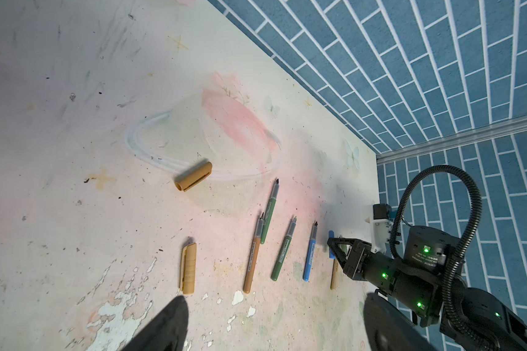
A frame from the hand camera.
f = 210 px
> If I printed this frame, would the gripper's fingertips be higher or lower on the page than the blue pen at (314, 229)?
Lower.
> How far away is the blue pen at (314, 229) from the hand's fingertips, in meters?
0.378 m.
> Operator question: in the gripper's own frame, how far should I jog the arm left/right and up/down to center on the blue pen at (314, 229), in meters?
Right: 0.086 m; down: 0.213 m.
